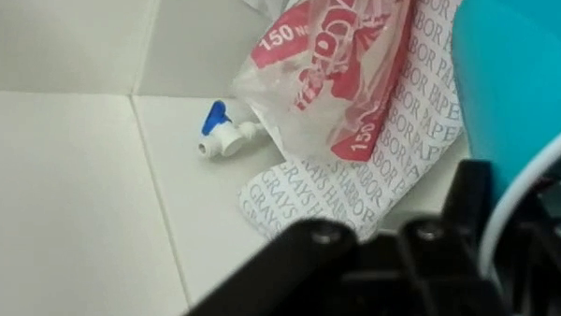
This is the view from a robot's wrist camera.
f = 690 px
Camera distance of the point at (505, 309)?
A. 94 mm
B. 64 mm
A
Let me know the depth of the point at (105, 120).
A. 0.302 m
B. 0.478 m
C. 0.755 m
C
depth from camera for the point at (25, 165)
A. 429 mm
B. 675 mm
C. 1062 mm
B
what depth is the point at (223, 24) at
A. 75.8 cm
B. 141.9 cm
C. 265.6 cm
A
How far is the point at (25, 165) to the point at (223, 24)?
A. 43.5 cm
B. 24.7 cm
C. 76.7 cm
B
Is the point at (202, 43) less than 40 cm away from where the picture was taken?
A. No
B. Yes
A
